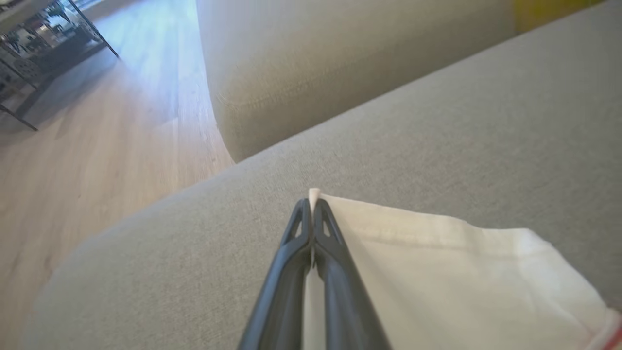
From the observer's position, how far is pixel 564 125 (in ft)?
0.577

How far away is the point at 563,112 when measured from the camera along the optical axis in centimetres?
18.2

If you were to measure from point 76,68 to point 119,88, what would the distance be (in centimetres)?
78.4

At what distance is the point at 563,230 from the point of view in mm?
136

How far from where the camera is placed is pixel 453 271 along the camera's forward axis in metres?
0.135

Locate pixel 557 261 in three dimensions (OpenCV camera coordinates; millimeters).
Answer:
(137, 52, 125)

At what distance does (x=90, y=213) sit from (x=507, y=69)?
3.760 feet

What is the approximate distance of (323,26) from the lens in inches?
16.16

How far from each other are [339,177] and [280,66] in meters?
0.267

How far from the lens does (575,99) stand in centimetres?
18.7

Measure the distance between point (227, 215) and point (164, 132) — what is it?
2.953 feet

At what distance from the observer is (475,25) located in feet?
1.335

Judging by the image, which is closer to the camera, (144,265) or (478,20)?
(144,265)

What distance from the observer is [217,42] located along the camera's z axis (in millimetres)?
494

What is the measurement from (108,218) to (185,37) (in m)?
1.156

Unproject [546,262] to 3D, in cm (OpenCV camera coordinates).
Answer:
(13.2, 5.3, 12.6)

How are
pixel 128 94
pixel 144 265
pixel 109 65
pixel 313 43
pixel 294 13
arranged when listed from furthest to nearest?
1. pixel 109 65
2. pixel 128 94
3. pixel 294 13
4. pixel 313 43
5. pixel 144 265

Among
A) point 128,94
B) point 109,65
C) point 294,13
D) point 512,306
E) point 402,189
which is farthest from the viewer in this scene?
point 109,65

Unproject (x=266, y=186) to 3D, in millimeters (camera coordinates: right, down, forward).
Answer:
(-41, 17, 222)

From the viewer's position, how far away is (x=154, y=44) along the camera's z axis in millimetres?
1479

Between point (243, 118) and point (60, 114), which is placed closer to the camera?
point (243, 118)

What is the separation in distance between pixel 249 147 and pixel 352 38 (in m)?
0.251

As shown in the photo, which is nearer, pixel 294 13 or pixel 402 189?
pixel 402 189
